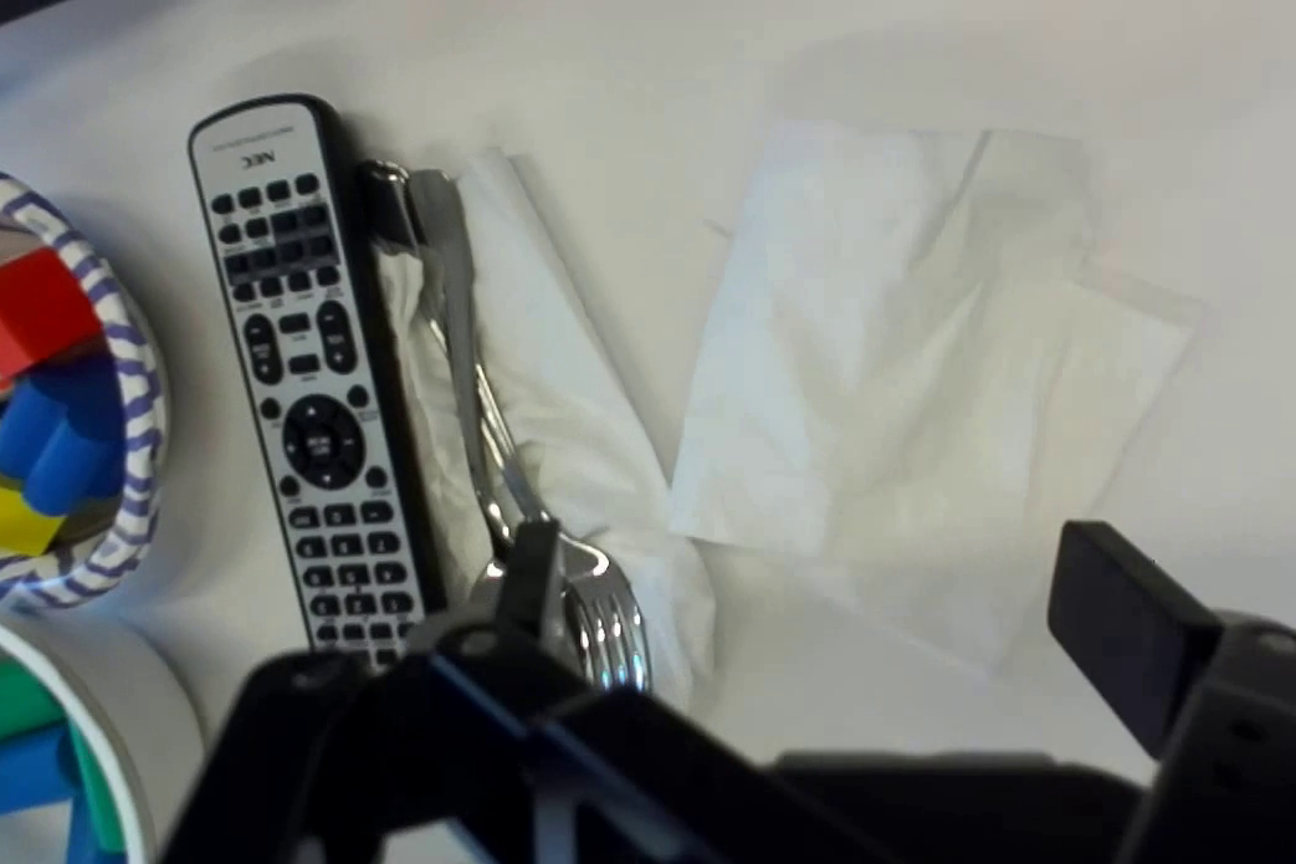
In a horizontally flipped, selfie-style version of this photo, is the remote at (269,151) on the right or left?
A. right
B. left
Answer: A.
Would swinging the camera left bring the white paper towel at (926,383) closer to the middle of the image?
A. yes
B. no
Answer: B.
